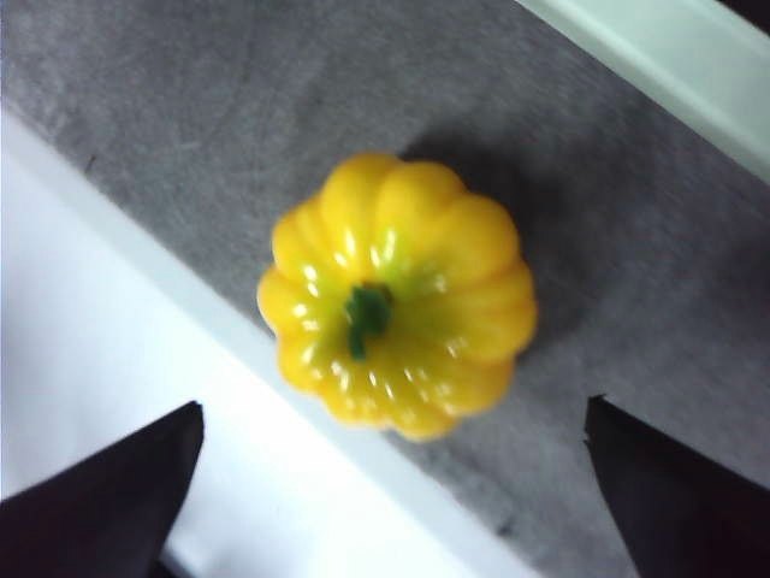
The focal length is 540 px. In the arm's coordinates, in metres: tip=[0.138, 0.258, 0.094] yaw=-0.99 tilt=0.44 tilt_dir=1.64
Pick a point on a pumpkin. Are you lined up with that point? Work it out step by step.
Pumpkin: at (401, 298)
Going straight down, the gripper lands at: (423, 393)
Offset right in the image ≈ -0.007 m
Offset up in the image ≈ 0.024 m
Image right, in the arm's axes = (cos(yaw), sin(yaw)) = (cos(-0.99), sin(-0.99)) = (0.549, -0.836)
Image up, in the arm's axes = (-sin(yaw), cos(yaw)) = (0.836, 0.549)
Move = offset right × image right + offset up × image up = -0.007 × (0.549, -0.836) + 0.024 × (0.836, 0.549) = (0.016, 0.019) m
Target = tip + move = (0.138, 0.258) + (0.016, 0.019) = (0.154, 0.277) m
Distance to move = √(0.016² + 0.019²) = 0.025 m
Lined up (within 0.02 m)? 0.025 ≥ 0.02, so no
